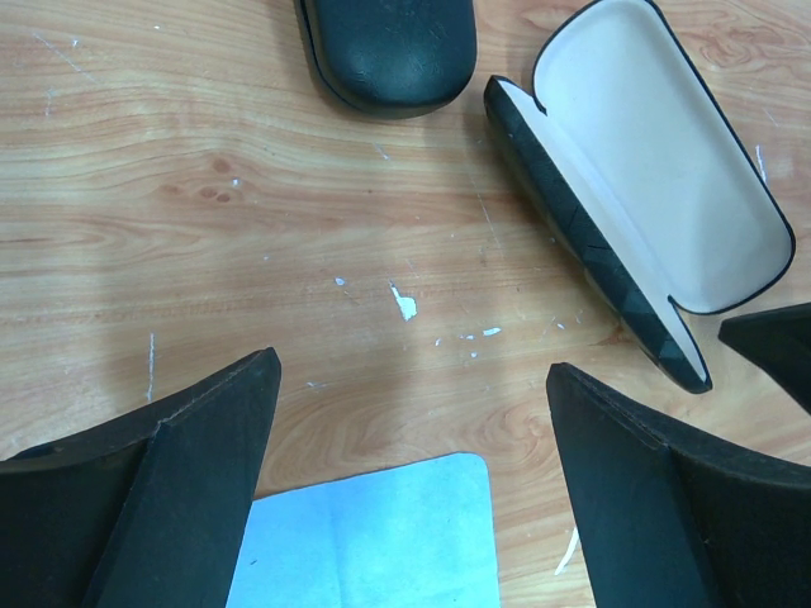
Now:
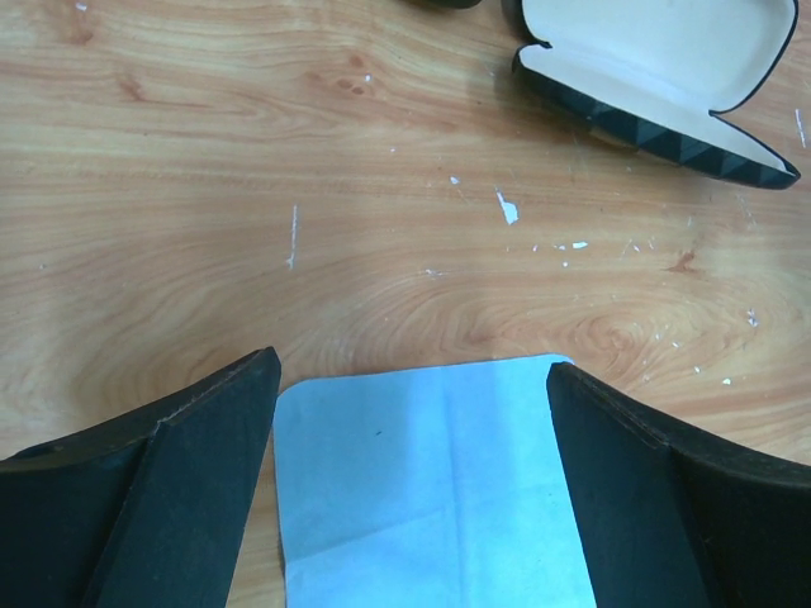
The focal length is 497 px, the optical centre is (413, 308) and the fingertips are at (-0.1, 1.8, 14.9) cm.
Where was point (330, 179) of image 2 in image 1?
[192, 299]
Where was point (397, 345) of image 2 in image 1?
[274, 467]
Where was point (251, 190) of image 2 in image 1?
[99, 324]
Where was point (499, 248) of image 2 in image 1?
[395, 348]
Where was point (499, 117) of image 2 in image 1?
[395, 203]
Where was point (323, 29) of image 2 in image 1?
[181, 135]
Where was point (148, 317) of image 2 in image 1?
out of view
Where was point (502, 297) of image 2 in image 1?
[398, 399]
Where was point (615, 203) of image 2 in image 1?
[535, 279]
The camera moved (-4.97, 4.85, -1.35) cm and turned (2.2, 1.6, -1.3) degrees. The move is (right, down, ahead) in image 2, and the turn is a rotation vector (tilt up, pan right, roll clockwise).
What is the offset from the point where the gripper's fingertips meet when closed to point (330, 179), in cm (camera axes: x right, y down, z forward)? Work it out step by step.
In image 1: (192, 299)
Lens distortion: small
Without the rotation = (192, 299) rotated by (-2.2, -1.6, 1.3) degrees = (175, 313)
Shift in x = 175 − 330 = -155 px
Pixels from centre = 175 − 413 = -238 px
Depth = (focal length × move right − pixels from centre × move ahead) ÷ shift = (497 × (-4.97) − (-238) × (-1.35)) ÷ (-155) = (-2470.09 − 321.3) ÷ (-155) = -2791.39 ÷ (-155) = 18.0 cm
Right of the camera = (x − centre x) × depth ÷ focal length = (330 − 413) × 18.0 ÷ 497 = -3.0 cm
Down from the camera = (y − centre y) × depth ÷ focal length = (179 − 308) × 18.0 ÷ 497 = -4.7 cm
Offset = (right, down, depth) − fingertips = (-3.0, -4.7, 18.0) − (-0.1, 1.8, 14.9) = (-2.9, -6.5, 3.1) cm
Would the fingertips close on that exact spot? no
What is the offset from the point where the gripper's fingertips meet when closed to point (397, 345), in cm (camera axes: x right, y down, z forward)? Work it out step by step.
In image 1: (274, 467)
Lens distortion: small
Without the rotation = (274, 467) rotated by (-2.2, -1.6, 1.3) degrees = (253, 486)
Shift in x = 253 − 397 = -144 px
Pixels from centre = 253 − 413 = -160 px
Depth = (focal length × move right − pixels from centre × move ahead) ÷ shift = (497 × (-4.97) − (-160) × (-1.35)) ÷ (-144) = (-2470.09 − 216) ÷ (-144) = -2686.09 ÷ (-144) = 18.7 cm
Right of the camera = (x − centre x) × depth ÷ focal length = (397 − 413) × 18.7 ÷ 497 = -0.6 cm
Down from the camera = (y − centre y) × depth ÷ focal length = (345 − 308) × 18.7 ÷ 497 = 1.4 cm
Offset = (right, down, depth) − fingertips = (-0.6, 1.4, 18.7) − (-0.1, 1.8, 14.9) = (-0.5, -0.4, 3.8) cm
Would the fingertips close on that exact spot? no
